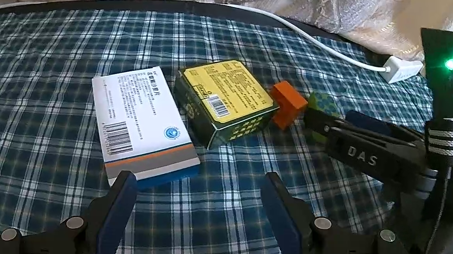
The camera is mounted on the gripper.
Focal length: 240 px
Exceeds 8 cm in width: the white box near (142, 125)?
No.
